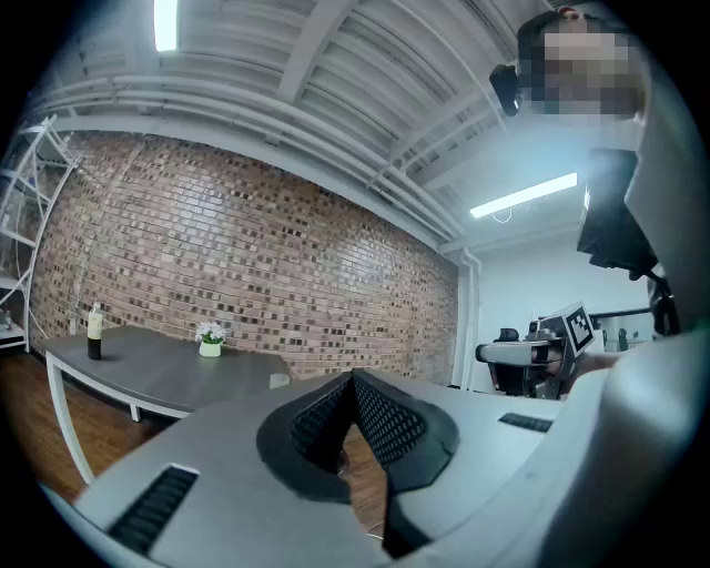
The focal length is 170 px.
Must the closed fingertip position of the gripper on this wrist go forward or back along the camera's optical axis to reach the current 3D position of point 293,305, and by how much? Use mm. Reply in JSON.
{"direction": "forward", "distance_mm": 1210}

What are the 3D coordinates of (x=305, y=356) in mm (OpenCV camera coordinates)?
(-417, 632, 1317)

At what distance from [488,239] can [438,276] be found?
97.8cm

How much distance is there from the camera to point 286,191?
1.377m

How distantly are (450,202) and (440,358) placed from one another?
247.6 cm

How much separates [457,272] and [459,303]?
633 millimetres

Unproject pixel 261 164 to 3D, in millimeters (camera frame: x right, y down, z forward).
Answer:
(-873, -1097, 1253)

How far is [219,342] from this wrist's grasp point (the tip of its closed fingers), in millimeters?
1156

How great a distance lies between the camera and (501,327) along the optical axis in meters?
2.058

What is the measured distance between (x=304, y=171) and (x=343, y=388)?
75.08 inches

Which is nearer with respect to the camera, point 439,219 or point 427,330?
point 439,219

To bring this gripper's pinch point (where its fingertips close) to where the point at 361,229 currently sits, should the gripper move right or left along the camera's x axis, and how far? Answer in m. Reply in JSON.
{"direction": "right", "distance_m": 0.060}

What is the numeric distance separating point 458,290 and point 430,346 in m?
1.401

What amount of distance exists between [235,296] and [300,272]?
54.5 cm

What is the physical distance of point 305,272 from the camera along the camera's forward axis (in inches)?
55.51

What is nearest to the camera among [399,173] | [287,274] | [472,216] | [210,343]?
[210,343]

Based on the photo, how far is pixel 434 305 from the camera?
2452mm

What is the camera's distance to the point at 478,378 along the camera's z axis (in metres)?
2.114

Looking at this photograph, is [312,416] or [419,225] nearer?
[312,416]

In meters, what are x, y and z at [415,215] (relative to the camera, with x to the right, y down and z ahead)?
(0.792, -0.871, 2.040)

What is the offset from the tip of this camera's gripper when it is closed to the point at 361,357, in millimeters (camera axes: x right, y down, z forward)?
(55, 720, 1509)

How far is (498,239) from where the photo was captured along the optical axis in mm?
1933

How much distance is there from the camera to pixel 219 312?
1.005 metres

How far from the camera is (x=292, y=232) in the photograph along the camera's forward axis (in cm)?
137.9

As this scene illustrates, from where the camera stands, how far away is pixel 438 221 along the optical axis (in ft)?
6.881

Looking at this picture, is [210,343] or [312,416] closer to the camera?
[312,416]

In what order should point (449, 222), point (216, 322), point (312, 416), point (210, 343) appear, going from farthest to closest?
point (449, 222), point (216, 322), point (210, 343), point (312, 416)
